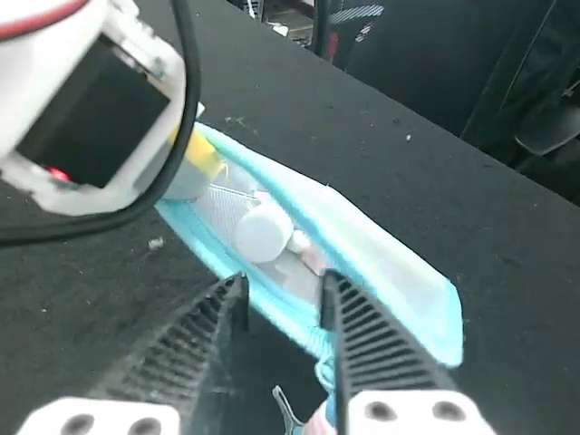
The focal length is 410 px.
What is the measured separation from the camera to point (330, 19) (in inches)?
30.28

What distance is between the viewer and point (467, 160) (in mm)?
399

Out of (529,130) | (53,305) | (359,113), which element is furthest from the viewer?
(529,130)

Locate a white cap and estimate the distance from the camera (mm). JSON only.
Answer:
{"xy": [264, 231], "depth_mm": 151}

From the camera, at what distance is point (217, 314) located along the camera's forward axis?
0.109 meters

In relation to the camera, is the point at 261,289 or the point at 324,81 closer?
the point at 261,289

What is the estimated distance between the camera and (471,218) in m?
0.346

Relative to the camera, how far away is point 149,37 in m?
0.094

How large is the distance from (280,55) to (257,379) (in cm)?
37.4

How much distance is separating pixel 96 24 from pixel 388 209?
0.286 metres

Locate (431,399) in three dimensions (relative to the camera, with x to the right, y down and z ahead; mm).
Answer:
(27, 35, 77)

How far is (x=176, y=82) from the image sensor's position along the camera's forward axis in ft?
0.332

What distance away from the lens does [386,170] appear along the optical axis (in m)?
0.371

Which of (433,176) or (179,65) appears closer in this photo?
(179,65)

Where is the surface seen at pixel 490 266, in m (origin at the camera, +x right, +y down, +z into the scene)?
(0.157, 0.040, 0.314)

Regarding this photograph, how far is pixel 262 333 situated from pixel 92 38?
0.202 metres

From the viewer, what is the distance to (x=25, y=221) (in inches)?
10.90

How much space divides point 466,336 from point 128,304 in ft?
0.714
